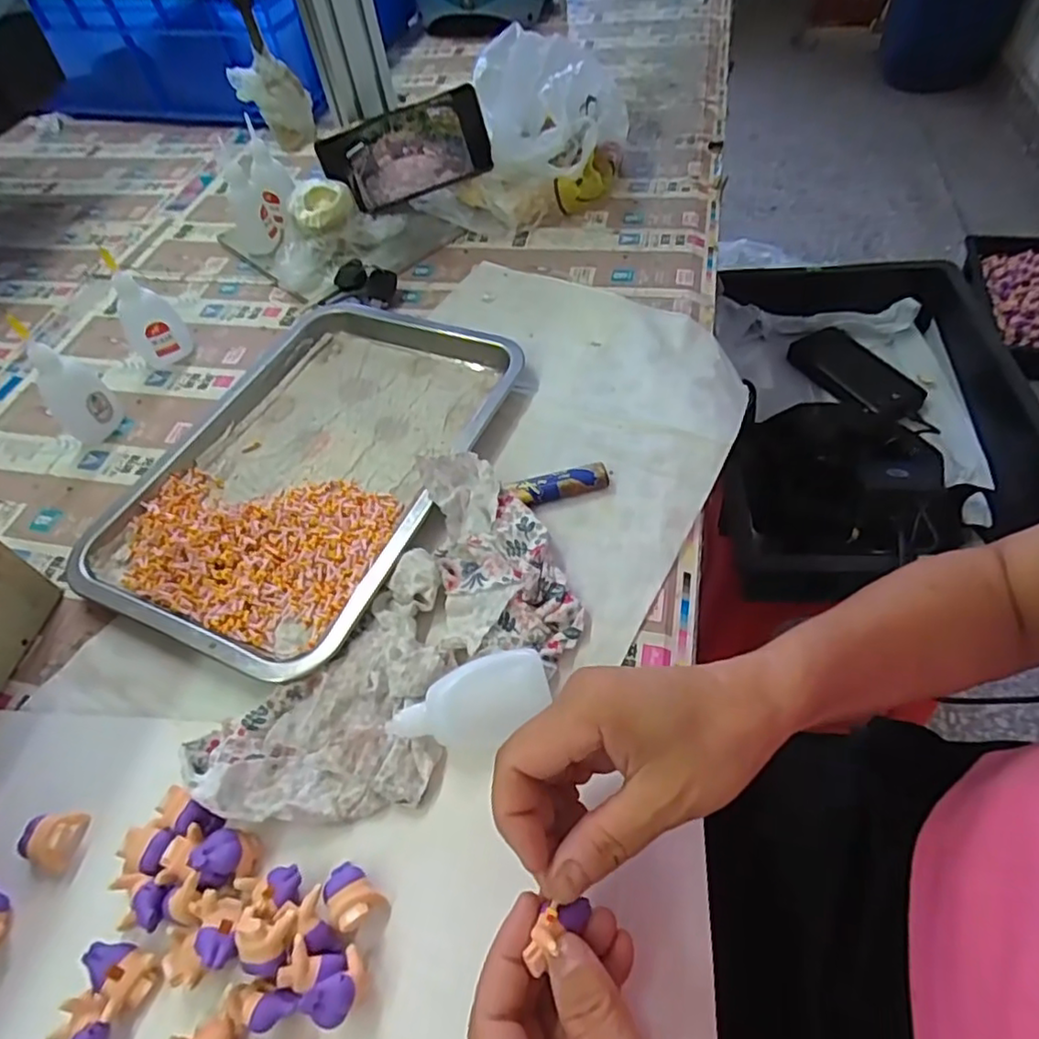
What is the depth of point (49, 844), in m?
0.314
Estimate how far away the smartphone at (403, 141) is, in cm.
64.1
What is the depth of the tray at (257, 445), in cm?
47.2
